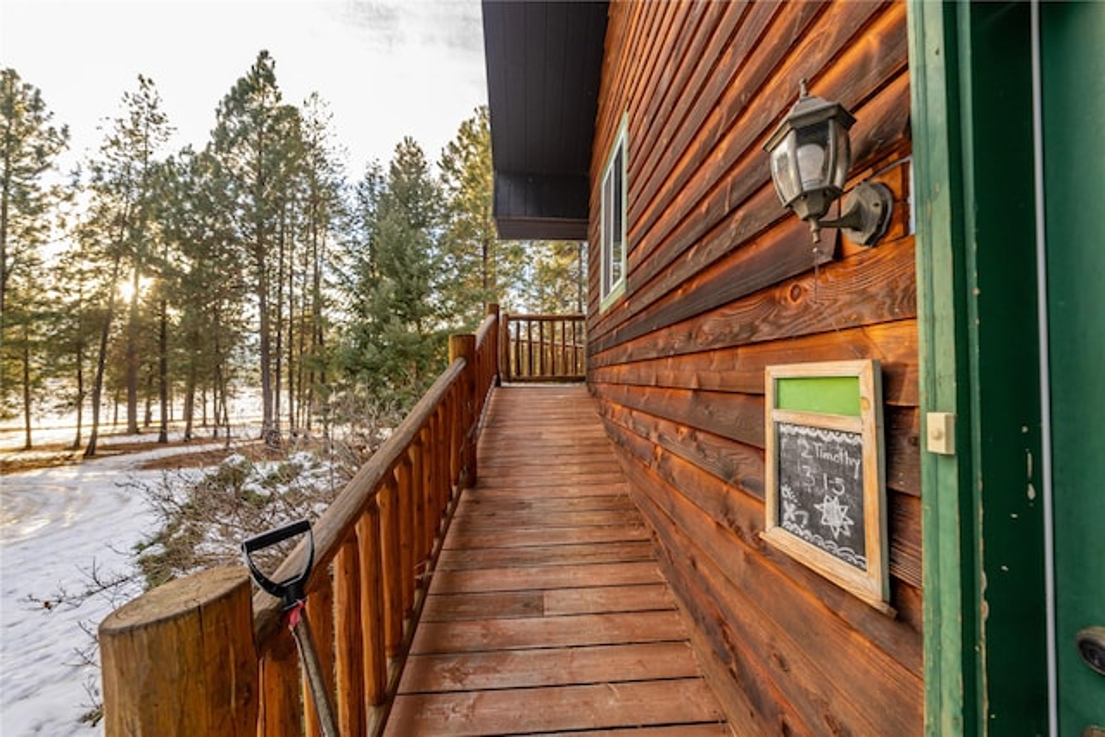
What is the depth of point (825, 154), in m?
0.920
